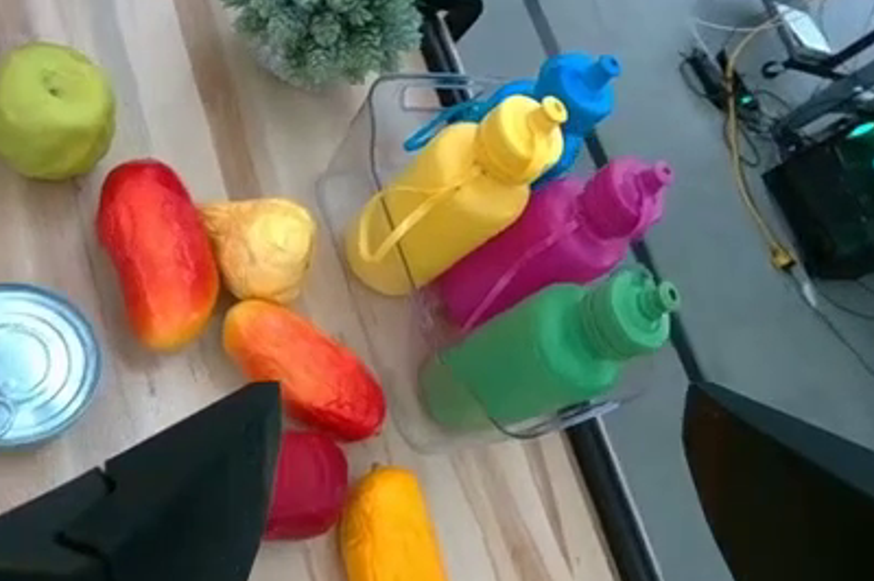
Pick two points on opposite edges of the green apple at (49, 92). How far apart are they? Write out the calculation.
Physical size ≈ 7.5 cm
Opposite edges: (49, 44), (49, 178)
Apparent size = 178 − 44 = 134 px
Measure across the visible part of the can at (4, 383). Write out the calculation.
Physical size ≈ 8.3 cm
Opposite edges: (4, 285), (4, 446)
Apparent size = 446 − 285 = 161 px
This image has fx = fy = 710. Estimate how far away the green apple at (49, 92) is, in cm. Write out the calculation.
Depth = focal length × physical size ÷ apparent size = 710 × 7.5 ÷ 134 = 39.7 cm
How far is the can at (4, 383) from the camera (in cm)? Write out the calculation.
Depth = focal length × physical size ÷ apparent size = 710 × 8.3 ÷ 161 = 36.6 cm
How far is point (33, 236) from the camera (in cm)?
41.9
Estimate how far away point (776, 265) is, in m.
2.58
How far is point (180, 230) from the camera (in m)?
0.41
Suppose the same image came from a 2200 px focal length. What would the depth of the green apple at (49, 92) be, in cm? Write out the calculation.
Depth = focal length × physical size ÷ apparent size = 2200 × 7.5 ÷ 134 = 123.1 cm
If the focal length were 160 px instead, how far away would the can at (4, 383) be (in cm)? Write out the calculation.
Depth = focal length × physical size ÷ apparent size = 160 × 8.3 ÷ 161 = 8.2 cm
